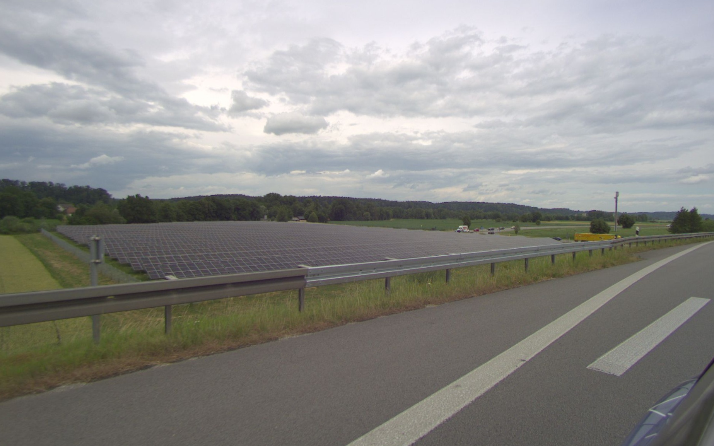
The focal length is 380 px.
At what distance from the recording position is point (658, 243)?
24466 mm

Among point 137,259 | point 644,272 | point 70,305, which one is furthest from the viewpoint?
point 137,259

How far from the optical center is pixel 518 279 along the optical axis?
9111 mm

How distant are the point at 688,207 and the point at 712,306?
9078cm

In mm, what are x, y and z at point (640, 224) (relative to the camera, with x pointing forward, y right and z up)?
(22586, 16501, -80)

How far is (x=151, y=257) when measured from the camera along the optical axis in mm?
58395

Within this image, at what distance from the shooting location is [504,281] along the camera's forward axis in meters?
9.02

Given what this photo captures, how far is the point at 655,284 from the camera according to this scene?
923 centimetres

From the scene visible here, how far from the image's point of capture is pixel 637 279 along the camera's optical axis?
391 inches

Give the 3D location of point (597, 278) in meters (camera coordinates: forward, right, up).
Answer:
(10.18, 6.32, -1.40)

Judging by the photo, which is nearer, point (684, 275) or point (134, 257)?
point (684, 275)

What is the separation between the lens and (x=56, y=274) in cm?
5965

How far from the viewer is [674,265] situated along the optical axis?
43.9 ft

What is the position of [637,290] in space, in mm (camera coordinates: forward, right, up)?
(8324, 6011, -1395)

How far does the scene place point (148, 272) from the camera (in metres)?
54.2

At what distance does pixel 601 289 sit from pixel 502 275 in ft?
6.95

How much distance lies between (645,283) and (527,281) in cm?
290

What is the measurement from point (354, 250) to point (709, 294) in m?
66.5

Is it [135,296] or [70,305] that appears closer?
[70,305]

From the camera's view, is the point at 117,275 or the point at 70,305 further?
the point at 117,275

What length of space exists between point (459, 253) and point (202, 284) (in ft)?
136

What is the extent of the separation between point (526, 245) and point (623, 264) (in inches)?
226

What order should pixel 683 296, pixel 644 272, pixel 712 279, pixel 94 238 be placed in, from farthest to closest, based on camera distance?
pixel 644 272 > pixel 712 279 > pixel 683 296 > pixel 94 238
